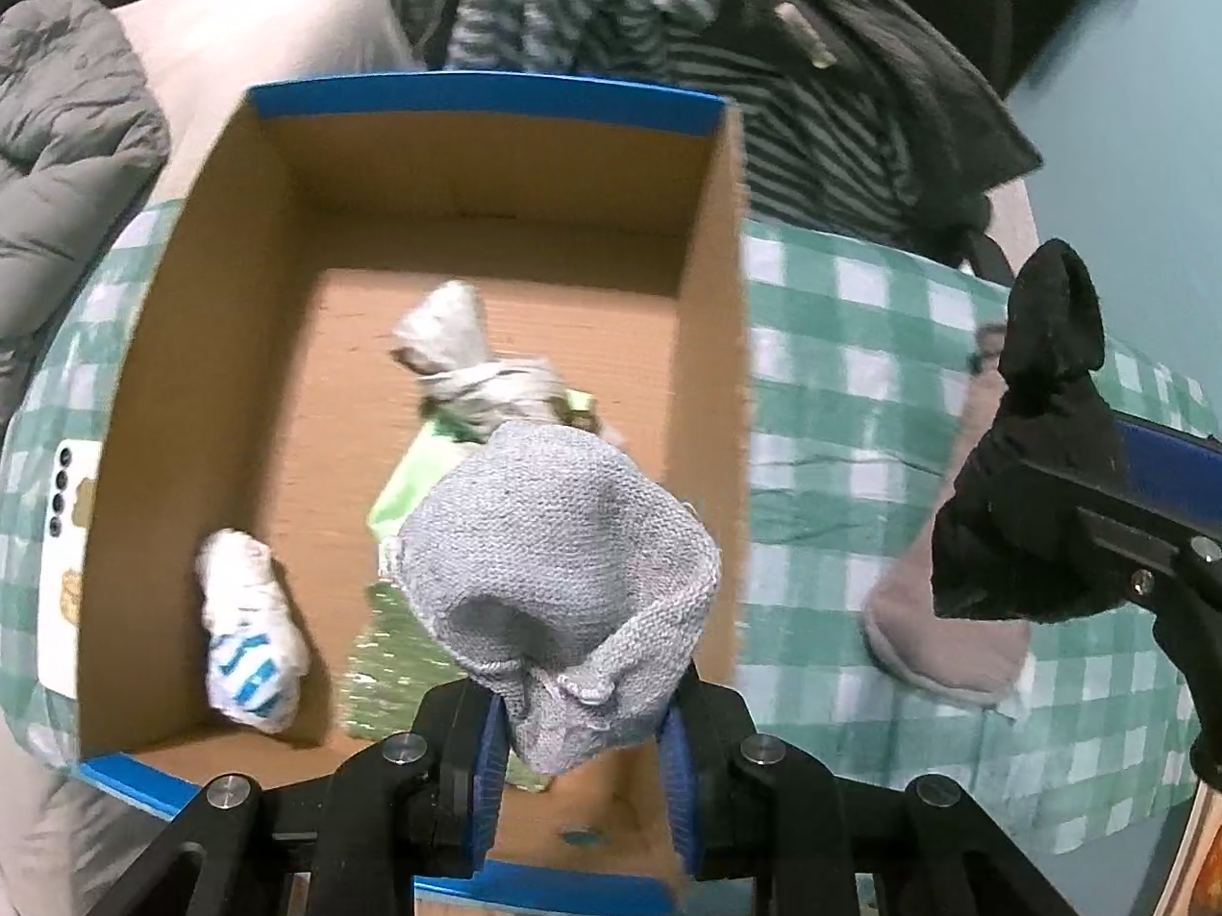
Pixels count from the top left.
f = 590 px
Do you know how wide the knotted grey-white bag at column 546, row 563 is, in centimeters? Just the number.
4.9
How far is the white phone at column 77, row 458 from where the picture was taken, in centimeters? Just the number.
26.7
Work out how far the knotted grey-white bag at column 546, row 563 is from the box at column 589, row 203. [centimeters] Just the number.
25.8
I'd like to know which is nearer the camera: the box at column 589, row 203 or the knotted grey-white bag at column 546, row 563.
knotted grey-white bag
